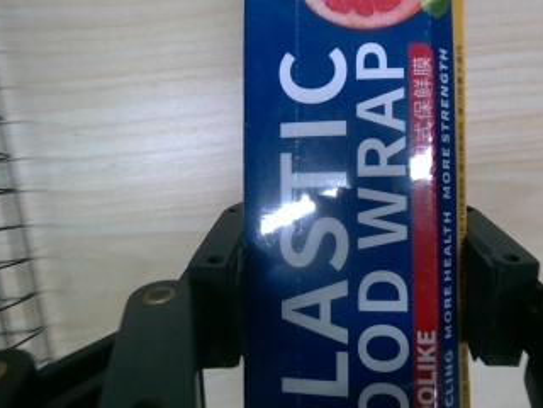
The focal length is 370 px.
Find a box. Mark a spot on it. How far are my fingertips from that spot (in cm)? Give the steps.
Where the fingertips would meet: at (343, 228), depth ≈ 11.4 cm
Box: at (355, 70), depth ≈ 7.8 cm
Ahead = object depth − fingertip depth = 7.8 − 11.4 = -3.6 cm
Right of the fingertips ≈ 0.0 cm
Down from the fingertips ≈ -3.6 cm
Total distance = √(ahead² + right² + down²) = √((-3.6)² + 0.0² + (-3.6)²) = 5.1 cm
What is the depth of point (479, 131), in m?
0.154
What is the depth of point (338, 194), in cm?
7.7
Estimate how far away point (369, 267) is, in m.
0.076
